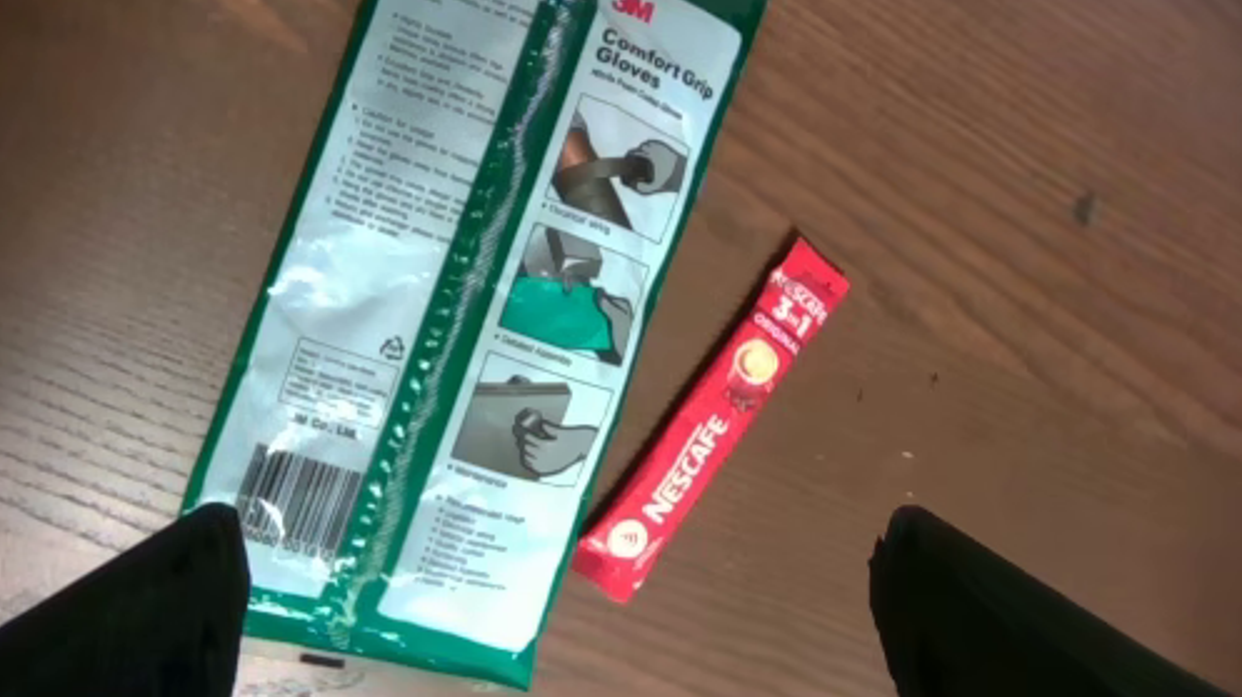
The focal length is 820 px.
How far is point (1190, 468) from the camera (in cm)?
40.3
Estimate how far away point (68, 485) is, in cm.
26.3
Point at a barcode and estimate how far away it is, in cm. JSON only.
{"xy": [301, 490], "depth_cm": 26.8}
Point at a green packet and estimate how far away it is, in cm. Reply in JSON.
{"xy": [561, 13], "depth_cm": 28.2}
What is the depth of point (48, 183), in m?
0.26
